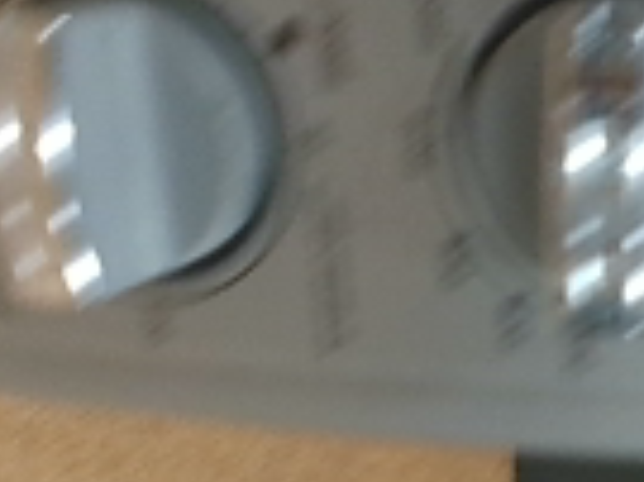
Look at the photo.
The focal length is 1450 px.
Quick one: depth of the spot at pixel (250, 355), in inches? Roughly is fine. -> approximately 7 in
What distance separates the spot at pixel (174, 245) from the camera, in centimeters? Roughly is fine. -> approximately 18 cm
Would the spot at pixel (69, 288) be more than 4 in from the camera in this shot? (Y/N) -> Y
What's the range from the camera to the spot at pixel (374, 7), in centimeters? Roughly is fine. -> approximately 17 cm
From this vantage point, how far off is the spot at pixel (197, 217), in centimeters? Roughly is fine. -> approximately 18 cm
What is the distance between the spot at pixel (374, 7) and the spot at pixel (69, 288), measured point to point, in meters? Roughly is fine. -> approximately 0.05 m
